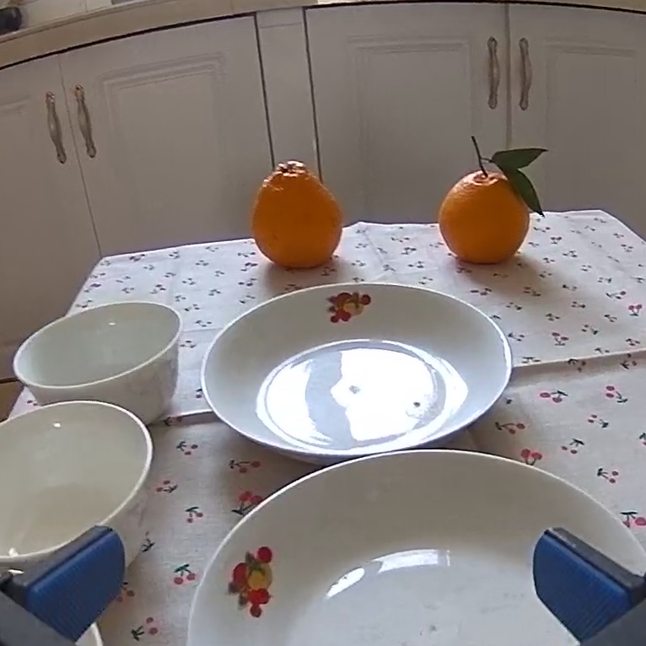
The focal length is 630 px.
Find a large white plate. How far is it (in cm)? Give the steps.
Position in the image: (320, 375)
Edges: (205, 396), (505, 341)
Apparent size = √((505 - 205)² + (396 - 341)²) = 305 px
True size ≈ 18.2 cm
Depth = focal length · true size / apparent size = 630 · 18.2 / 305 = 37.6 cm
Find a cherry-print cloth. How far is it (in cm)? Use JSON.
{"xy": [611, 333], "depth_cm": 43.6}
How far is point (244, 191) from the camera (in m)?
1.175
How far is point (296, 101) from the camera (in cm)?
108.7
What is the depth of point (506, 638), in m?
0.233
